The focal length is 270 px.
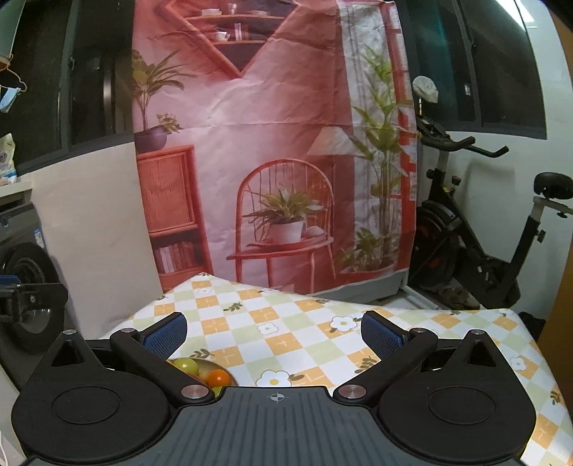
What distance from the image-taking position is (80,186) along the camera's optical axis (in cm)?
100.2

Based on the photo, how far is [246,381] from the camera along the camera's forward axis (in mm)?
396

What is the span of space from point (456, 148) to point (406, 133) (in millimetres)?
318

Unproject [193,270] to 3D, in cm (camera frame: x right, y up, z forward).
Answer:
(-30.8, -7.8, 98.9)

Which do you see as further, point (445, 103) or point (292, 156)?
point (445, 103)

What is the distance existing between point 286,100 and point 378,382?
1.032 meters

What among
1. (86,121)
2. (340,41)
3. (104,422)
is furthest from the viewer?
(86,121)

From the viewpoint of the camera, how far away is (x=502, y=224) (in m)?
1.015

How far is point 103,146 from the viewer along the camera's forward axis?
100.5 cm

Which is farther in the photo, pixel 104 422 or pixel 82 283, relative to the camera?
pixel 82 283

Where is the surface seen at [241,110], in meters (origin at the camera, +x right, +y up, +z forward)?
(-0.119, 0.502, 0.866)

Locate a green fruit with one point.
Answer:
[186, 366]

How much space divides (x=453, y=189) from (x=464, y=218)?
155 millimetres

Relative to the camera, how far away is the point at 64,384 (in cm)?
4.7

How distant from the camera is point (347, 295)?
1.261m

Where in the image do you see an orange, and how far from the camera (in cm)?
[218, 377], 35.8 cm

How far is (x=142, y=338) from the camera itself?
8.9 centimetres

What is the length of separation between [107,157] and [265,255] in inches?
34.09

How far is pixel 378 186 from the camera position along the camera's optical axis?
114.0cm
